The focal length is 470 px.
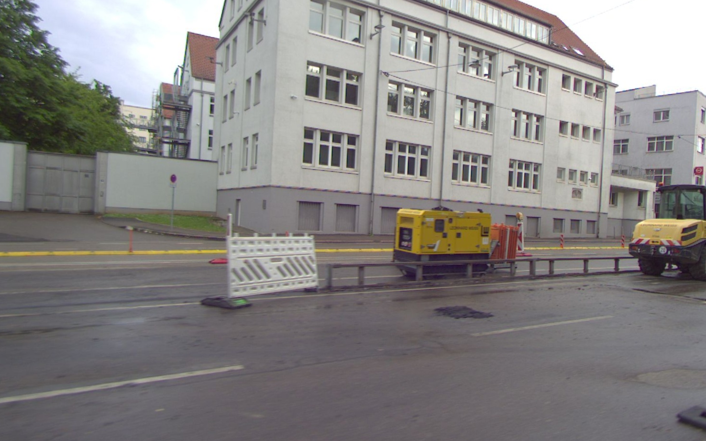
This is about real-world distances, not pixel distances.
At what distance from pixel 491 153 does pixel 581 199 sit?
11651 millimetres

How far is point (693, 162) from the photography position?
54.8 meters

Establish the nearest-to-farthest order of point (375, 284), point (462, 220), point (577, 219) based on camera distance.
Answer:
1. point (375, 284)
2. point (462, 220)
3. point (577, 219)

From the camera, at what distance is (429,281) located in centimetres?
1056

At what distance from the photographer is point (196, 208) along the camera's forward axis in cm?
3694

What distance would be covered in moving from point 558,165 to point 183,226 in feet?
98.9

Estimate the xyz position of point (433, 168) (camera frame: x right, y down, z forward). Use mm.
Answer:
(5568, -3498, 32357)

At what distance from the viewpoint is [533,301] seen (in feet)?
27.7

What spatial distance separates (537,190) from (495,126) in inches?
267

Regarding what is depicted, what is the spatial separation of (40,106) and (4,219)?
12.1 m

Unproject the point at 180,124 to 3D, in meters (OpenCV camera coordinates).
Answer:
(-21.06, -11.28, 58.48)

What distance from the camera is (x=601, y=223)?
42247 millimetres

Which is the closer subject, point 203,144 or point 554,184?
point 554,184

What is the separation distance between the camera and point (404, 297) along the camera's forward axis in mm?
10761

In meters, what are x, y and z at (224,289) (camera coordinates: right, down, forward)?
(-2.39, 1.24, 8.91)

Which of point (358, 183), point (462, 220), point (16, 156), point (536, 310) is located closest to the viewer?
point (536, 310)

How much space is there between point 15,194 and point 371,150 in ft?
77.5

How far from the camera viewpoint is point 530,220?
37792 mm

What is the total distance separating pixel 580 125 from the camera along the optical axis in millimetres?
41101

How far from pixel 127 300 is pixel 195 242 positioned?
12.2 m

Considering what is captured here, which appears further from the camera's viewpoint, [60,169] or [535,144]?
[535,144]

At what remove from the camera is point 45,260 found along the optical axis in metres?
11.5
